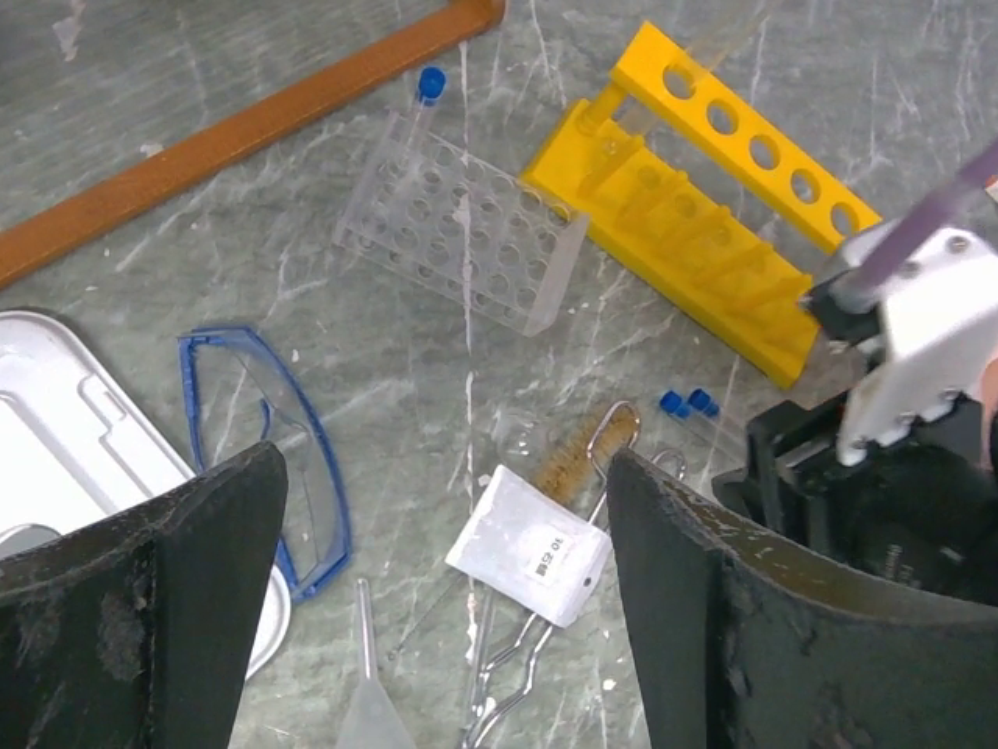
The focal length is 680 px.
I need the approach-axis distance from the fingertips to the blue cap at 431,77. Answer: Something like 24.4 centimetres.
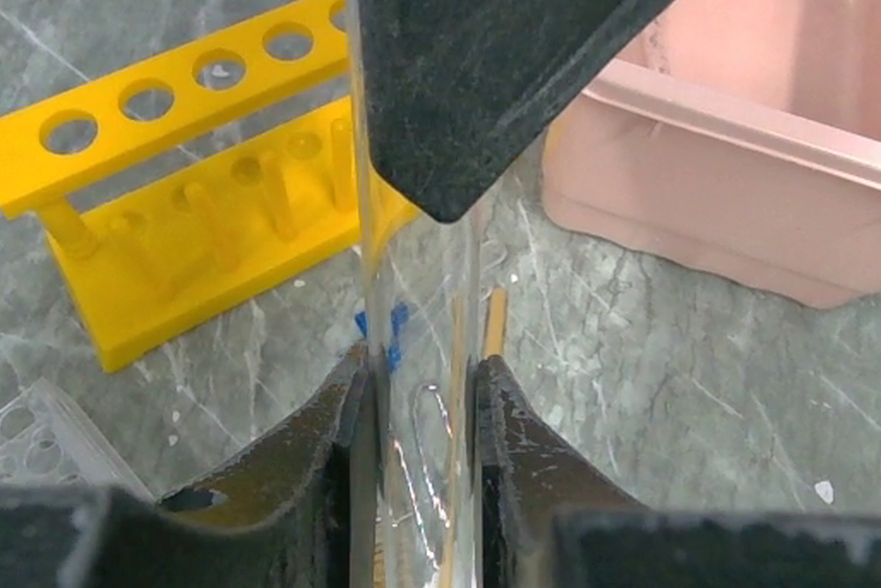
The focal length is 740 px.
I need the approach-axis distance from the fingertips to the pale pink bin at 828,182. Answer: Something like 12.2 centimetres.
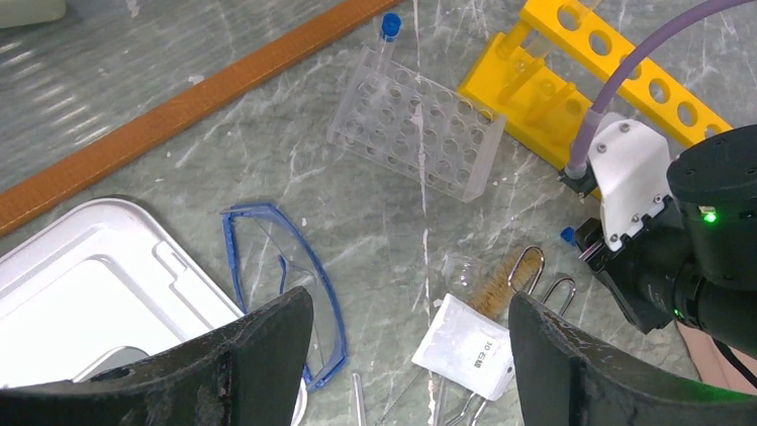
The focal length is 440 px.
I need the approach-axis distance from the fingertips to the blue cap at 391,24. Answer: Something like 22.9 centimetres.
